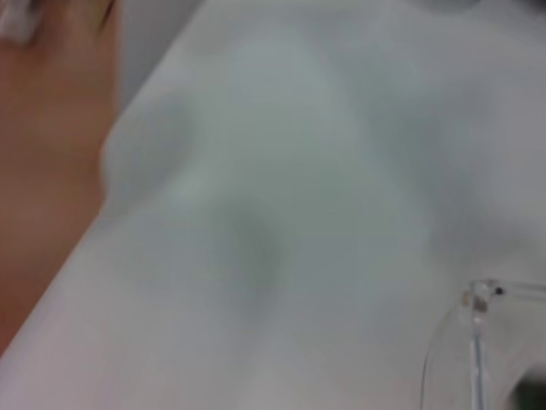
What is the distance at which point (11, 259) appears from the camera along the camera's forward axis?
46.27 inches

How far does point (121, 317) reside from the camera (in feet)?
1.12

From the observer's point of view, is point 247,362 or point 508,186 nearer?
point 247,362

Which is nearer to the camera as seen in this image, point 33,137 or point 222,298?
point 222,298

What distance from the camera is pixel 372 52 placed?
58.1 centimetres

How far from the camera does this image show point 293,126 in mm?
484

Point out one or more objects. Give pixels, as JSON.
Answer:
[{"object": "glasses", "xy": [480, 305]}]

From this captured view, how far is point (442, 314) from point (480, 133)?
0.684ft

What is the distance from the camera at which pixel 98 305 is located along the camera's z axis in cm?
34.1

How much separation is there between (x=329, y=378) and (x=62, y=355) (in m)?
0.14

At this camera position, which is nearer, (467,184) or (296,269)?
(296,269)

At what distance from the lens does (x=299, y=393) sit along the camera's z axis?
1.098ft

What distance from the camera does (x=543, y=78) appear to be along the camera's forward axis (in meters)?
0.62

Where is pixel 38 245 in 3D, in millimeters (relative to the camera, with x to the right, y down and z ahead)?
(-450, 79, 1206)

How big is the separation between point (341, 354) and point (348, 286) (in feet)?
0.17

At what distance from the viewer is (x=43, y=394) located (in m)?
0.30

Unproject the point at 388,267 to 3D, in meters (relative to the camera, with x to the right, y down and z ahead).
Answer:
(0.078, 0.042, 0.411)

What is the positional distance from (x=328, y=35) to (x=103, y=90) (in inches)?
41.43
